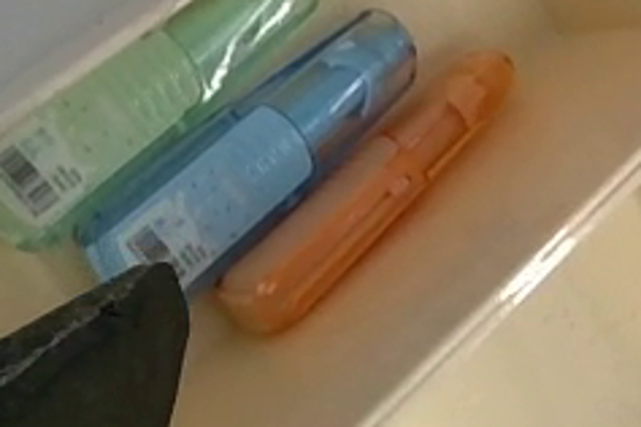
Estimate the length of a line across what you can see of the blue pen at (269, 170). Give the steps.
True size ≈ 2.4 cm
Edge pixels: (218, 117), (299, 201)
Size in pixels = √((299 - 218)² + (201 - 117)²) = 117 px
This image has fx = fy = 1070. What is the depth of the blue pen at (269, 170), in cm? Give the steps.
Depth = focal length · true size / size in pixels = 1070 · 2.4 / 117 = 21.9 cm
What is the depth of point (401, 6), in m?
0.251
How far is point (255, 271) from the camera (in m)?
0.210
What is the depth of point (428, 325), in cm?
18.7
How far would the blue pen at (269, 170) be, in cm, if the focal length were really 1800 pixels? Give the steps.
Depth = focal length · true size / size in pixels = 1800 · 2.4 / 117 = 36.9 cm
